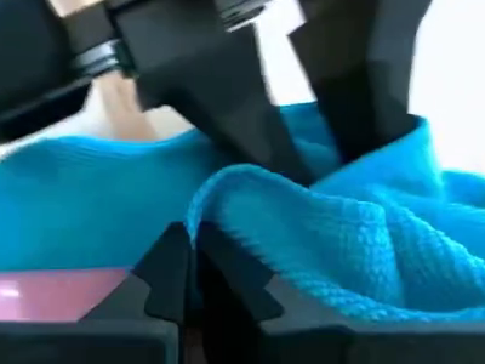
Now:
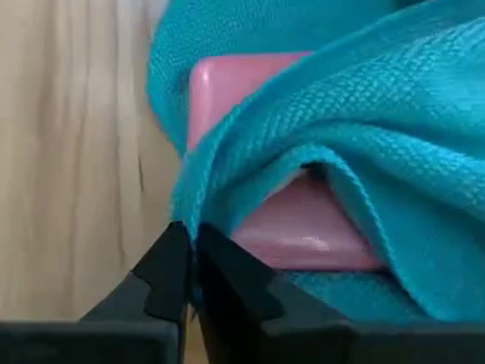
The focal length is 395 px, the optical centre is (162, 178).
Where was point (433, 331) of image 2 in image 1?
on the gripper
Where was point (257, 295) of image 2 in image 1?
on the gripper
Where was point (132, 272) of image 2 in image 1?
on the gripper
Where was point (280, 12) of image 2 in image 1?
[80, 204]
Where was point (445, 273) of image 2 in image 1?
out of view
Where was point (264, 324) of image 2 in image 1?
on the gripper
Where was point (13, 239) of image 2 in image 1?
out of view
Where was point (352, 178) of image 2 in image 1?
out of view
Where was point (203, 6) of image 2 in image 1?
out of view
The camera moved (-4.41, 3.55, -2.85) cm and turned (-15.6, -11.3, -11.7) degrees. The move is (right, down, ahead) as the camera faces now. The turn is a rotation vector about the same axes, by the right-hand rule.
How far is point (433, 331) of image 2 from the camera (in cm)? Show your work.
Same point in image 1: it moves with the camera, so can't triangulate
Depth ≈ 3.5 cm
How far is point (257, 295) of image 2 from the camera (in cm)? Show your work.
Same point in image 1: it moves with the camera, so can't triangulate
Depth ≈ 6.6 cm
